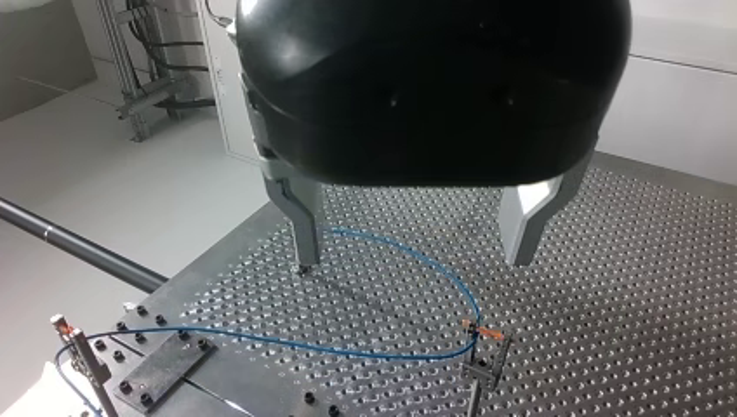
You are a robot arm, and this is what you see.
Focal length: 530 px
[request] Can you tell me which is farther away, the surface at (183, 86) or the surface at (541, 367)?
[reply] the surface at (183, 86)
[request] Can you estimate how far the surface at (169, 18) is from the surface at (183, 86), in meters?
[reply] around 0.31 metres
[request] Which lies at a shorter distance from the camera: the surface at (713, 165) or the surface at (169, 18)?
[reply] the surface at (713, 165)
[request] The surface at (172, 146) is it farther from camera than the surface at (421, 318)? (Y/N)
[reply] Y
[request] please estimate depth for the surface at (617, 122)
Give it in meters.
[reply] around 1.30 metres
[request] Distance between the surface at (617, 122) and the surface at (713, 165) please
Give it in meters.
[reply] around 0.23 metres
